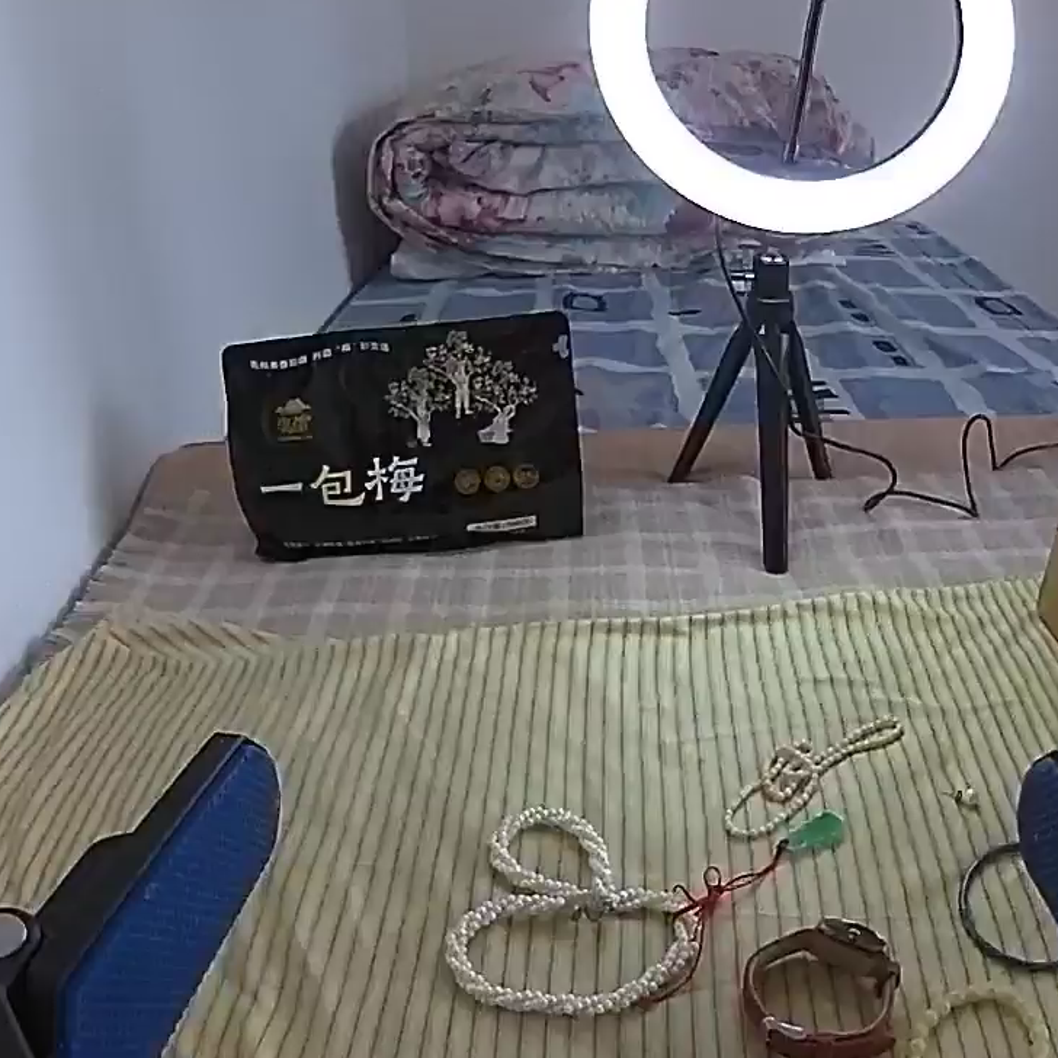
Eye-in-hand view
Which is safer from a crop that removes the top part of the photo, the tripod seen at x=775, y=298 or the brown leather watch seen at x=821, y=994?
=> The brown leather watch
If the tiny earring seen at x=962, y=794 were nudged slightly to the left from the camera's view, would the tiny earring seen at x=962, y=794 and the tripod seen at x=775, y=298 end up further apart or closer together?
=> Closer together
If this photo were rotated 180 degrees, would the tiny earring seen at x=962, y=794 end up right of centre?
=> No
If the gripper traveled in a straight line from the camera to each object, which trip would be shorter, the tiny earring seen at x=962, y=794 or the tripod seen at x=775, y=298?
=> The tiny earring
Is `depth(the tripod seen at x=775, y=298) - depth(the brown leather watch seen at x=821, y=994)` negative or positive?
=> Positive
